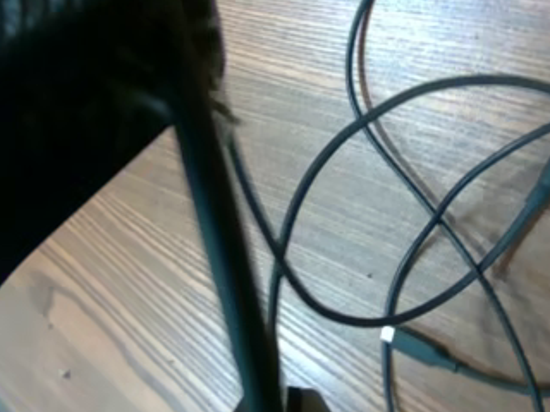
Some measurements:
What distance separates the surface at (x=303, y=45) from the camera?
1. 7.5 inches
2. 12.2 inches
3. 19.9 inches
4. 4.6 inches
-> 2.
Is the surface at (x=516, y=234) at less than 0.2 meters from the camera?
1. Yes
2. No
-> 2.
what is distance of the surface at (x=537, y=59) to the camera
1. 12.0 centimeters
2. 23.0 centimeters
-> 2.
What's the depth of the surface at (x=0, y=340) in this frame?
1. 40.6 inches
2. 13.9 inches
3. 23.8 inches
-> 3.
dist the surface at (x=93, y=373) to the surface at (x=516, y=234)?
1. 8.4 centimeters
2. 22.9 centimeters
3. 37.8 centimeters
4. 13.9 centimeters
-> 3.
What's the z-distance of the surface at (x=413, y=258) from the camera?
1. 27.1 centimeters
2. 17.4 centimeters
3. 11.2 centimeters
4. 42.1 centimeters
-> 1.
